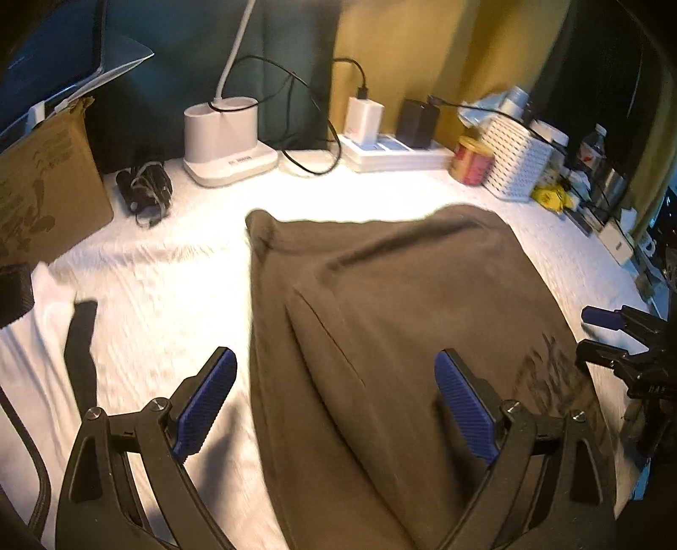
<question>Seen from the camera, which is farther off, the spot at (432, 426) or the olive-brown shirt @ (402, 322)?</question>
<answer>olive-brown shirt @ (402, 322)</answer>
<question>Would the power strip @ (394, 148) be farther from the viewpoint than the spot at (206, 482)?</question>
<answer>Yes.</answer>
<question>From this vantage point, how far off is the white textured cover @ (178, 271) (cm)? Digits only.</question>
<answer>16.3</answer>
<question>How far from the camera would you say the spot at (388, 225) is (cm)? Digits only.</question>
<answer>21.9</answer>
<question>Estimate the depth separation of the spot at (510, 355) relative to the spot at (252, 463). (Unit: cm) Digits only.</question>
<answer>4.4</answer>
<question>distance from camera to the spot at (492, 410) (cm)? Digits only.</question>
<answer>6.5</answer>
